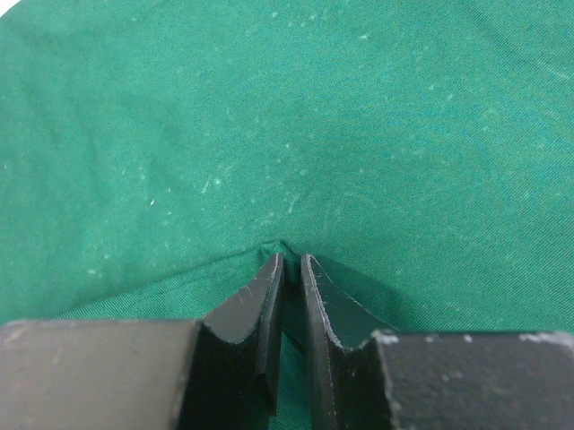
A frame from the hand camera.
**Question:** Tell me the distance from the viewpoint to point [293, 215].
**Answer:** 15.1 cm.

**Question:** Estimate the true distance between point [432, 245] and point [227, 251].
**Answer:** 8.7 cm.

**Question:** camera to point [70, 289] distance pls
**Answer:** 18.5 cm.

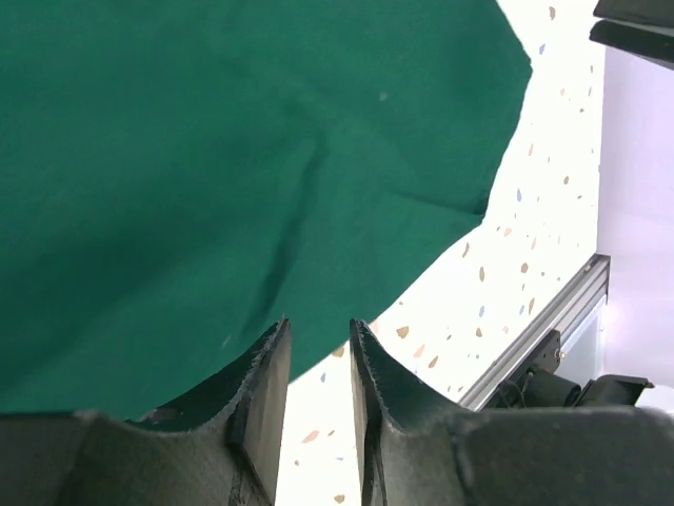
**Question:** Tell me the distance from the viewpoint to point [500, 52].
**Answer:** 38.2 cm.

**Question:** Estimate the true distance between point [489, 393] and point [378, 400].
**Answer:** 47.9 cm.

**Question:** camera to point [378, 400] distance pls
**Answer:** 7.8 cm.

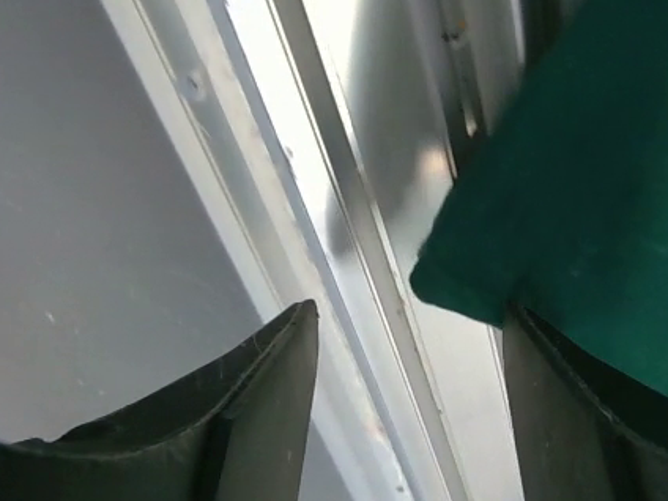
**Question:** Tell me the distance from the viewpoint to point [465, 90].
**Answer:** 12.0 cm.

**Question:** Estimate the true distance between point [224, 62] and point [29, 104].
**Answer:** 6.5 cm.

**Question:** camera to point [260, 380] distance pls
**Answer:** 9.9 cm.

